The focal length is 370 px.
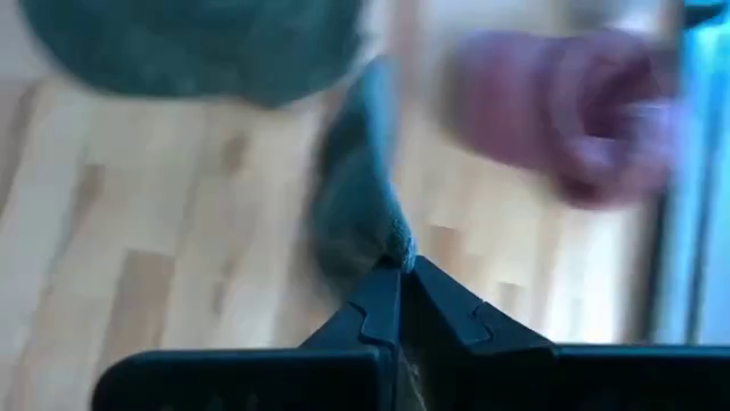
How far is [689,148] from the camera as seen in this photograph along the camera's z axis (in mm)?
490

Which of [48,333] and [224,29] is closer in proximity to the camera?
[48,333]

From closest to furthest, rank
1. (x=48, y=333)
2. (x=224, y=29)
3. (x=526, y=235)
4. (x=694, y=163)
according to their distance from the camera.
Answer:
(x=48, y=333)
(x=224, y=29)
(x=526, y=235)
(x=694, y=163)

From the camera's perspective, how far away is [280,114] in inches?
13.94

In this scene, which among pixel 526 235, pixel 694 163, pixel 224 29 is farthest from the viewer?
pixel 694 163

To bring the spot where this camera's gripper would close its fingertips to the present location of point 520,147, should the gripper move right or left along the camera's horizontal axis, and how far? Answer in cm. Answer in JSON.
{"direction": "right", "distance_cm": 14.7}

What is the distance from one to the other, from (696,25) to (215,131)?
2.088 feet

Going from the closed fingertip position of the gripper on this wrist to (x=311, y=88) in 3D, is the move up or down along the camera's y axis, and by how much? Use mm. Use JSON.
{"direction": "up", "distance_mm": 134}

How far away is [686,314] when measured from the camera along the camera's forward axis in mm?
469

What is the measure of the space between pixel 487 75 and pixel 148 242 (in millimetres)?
353

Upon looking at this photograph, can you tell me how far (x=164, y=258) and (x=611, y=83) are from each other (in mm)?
482

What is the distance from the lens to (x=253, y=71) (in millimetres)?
349

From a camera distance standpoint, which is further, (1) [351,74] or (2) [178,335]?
(1) [351,74]

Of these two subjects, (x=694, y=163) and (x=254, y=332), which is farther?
(x=694, y=163)

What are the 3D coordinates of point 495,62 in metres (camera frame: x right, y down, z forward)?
(0.128, -0.146, 0.374)

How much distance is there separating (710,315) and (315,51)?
59.0 centimetres

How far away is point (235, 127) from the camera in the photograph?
34.3 cm

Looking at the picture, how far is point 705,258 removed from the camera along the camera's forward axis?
484mm

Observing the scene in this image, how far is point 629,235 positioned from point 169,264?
510mm

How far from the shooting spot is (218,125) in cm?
33.9

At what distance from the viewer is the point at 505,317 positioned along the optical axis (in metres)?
0.069

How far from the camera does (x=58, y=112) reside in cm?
30.6

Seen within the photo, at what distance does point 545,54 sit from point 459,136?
118 mm

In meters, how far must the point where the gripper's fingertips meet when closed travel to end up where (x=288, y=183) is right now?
0.261

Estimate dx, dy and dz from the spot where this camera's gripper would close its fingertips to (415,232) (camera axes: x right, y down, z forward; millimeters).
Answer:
(37, 8, 272)

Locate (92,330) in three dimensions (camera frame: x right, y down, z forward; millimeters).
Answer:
(-228, 102, 303)

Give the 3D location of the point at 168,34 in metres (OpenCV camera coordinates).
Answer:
(-0.181, -0.154, 0.330)
